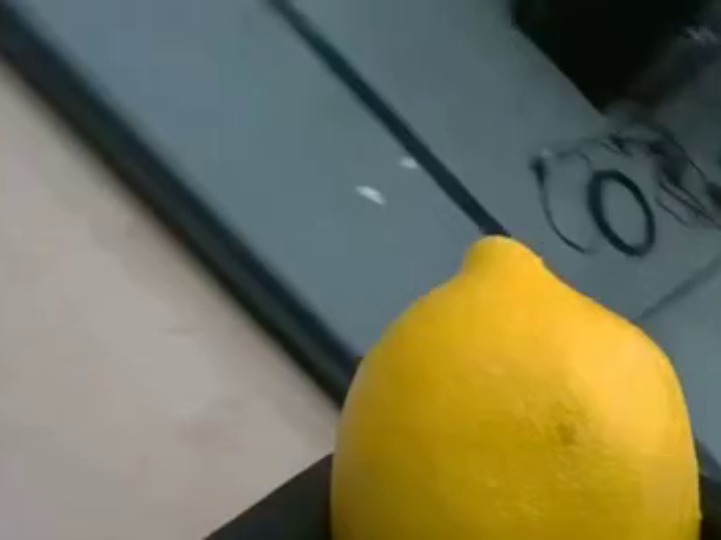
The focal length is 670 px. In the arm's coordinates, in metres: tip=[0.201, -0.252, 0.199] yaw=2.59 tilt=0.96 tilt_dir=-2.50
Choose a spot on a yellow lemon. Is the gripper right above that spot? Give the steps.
Yellow lemon: at (520, 488)
Going straight down, the gripper lands at: (516, 479)
Offset right in the picture ≈ -0.020 m
Offset up in the picture ≈ -0.015 m
Picture right, in the arm's axes = (cos(yaw), sin(yaw)) = (cos(2.59), sin(2.59)) = (-0.852, 0.524)
Picture up, in the arm's axes = (-sin(yaw), cos(yaw)) = (-0.524, -0.852)
Move = offset right × picture right + offset up × picture up = -0.020 × (-0.852, 0.524) + (-0.015) × (-0.524, -0.852) = (0.025, 0.002) m
Target = tip + move = (0.201, -0.252) + (0.025, 0.002) = (0.226, -0.250) m
Length of the move = √(0.025² + 0.002²) = 0.025 m
Lined up (within 0.02 m)? 0.025 ≥ 0.02, so no
